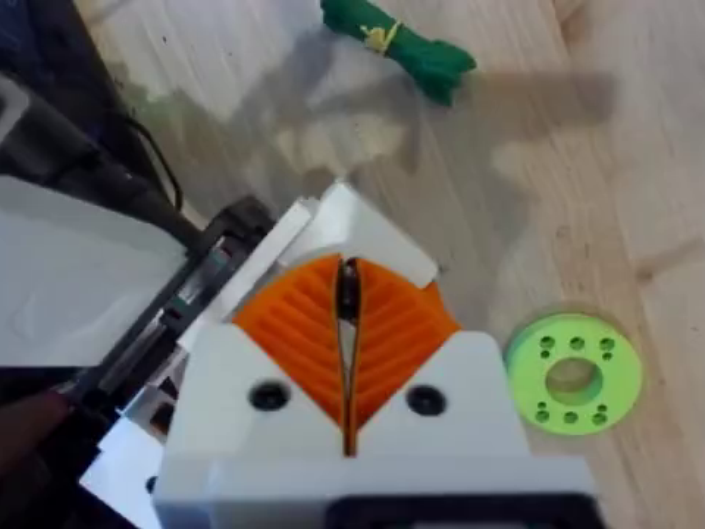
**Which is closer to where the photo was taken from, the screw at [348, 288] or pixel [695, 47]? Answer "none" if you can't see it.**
the screw at [348, 288]

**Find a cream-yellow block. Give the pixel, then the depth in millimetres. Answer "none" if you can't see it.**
none

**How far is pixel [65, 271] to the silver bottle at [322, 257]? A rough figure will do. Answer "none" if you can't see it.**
none

